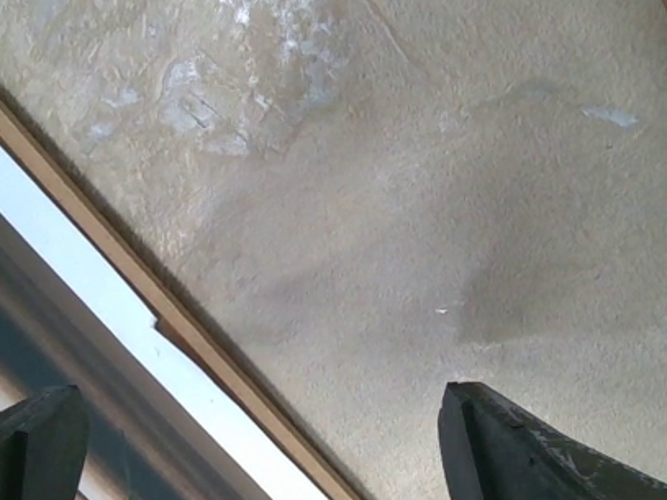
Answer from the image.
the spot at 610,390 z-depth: 16 cm.
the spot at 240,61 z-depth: 15 cm.
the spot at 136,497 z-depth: 22 cm.
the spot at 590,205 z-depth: 14 cm.
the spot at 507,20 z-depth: 13 cm.
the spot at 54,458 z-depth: 12 cm.
